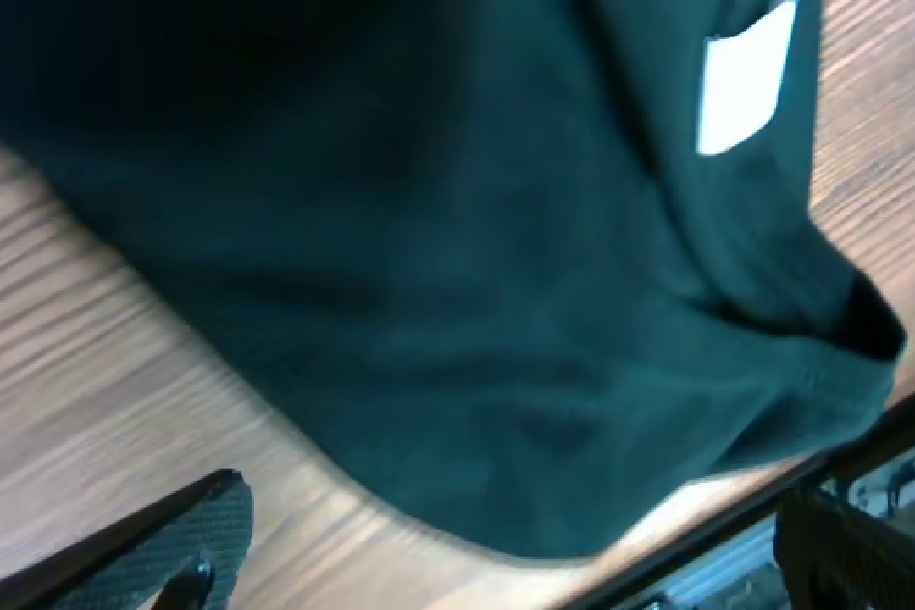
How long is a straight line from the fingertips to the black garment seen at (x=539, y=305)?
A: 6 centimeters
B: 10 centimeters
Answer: B: 10 centimeters
